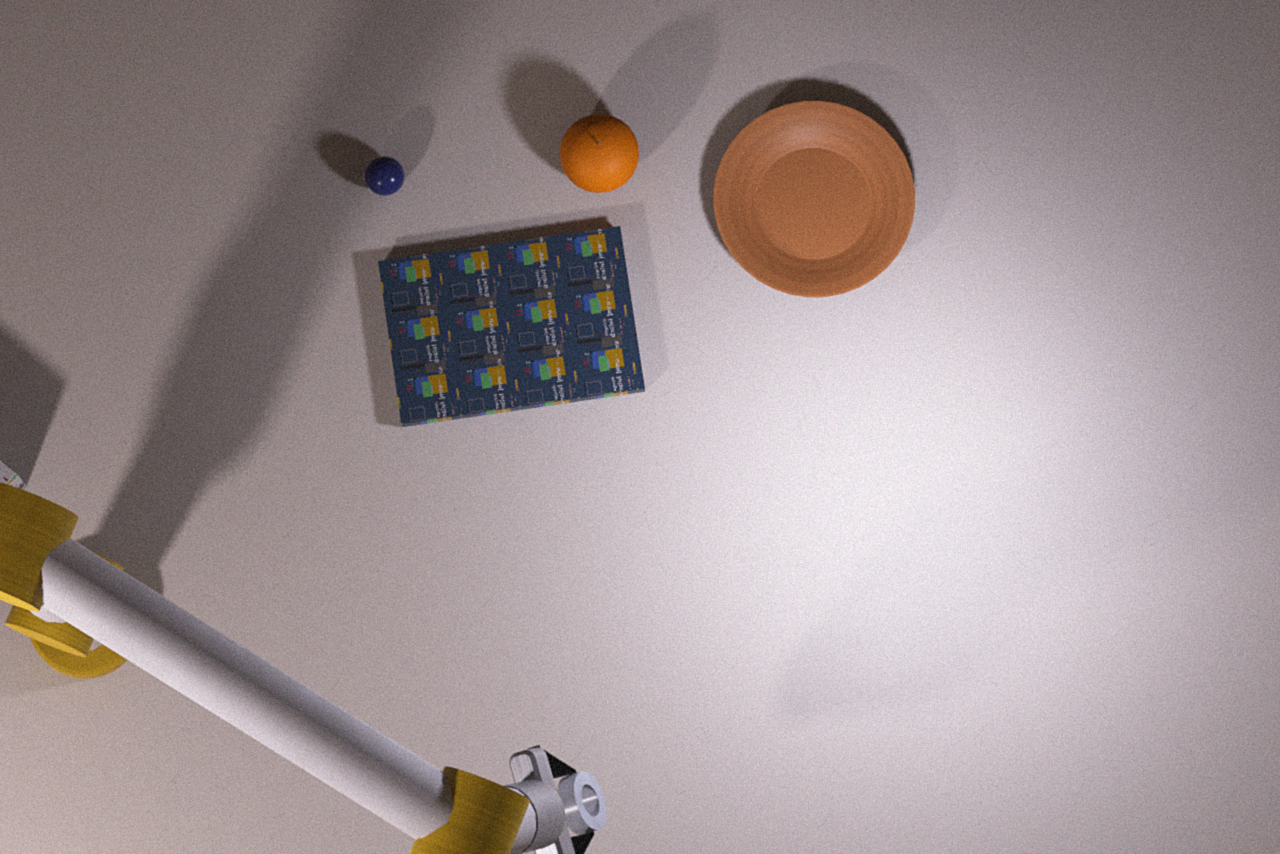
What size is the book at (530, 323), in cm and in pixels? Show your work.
Physical span ≈ 24.2 cm
Endpoints: (390, 344), (632, 309)
Span in pixels = sqrt((632 - 390)^2 + (344 - 309)^2) = 245 px
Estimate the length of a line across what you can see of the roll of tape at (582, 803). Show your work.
Physical span ≈ 5.7 cm
Endpoints: (574, 773), (591, 831)
Span in pixels = sqrt((591 - 574)^2 + (831 - 773)^2) = 60 px
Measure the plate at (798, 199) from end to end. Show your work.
Physical span ≈ 19.9 cm
Endpoints: (714, 199), (914, 199)
Span in pixels = 914 - 714 = 200 px
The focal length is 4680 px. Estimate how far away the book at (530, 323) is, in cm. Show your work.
Distance from the camera = focal length * physical span / span in pixels = 4680 * 24.2 / 245 = 462.3 cm
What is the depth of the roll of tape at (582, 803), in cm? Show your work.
Distance from the camera = focal length * physical span / span in pixels = 4680 * 5.7 / 60 = 444.6 cm
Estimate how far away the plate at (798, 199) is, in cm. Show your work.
Distance from the camera = focal length * physical span / span in pixels = 4680 * 19.9 / 200 = 465.7 cm
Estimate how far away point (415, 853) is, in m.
4.205
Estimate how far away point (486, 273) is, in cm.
465.9
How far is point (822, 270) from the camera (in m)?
4.669
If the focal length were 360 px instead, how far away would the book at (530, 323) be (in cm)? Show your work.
Distance from the camera = focal length * physical span / span in pixels = 360 * 24.2 / 245 = 35.6 cm
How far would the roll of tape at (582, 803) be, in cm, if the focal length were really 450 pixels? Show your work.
Distance from the camera = focal length * physical span / span in pixels = 450 * 5.7 / 60 = 42.8 cm
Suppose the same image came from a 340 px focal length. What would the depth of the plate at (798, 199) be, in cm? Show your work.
Distance from the camera = focal length * physical span / span in pixels = 340 * 19.9 / 200 = 33.8 cm
